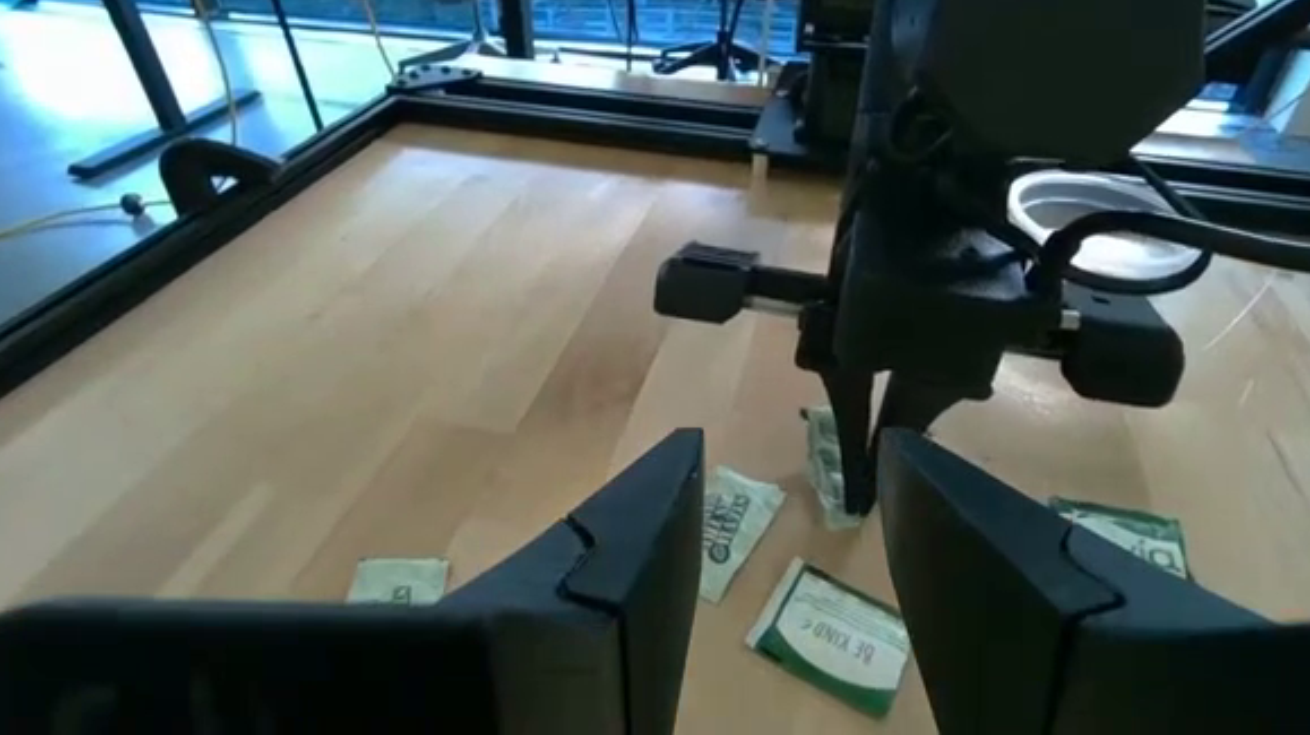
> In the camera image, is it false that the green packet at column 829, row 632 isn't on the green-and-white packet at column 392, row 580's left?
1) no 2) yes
1
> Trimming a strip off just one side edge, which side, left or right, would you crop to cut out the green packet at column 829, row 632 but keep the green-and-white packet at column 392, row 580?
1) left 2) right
2
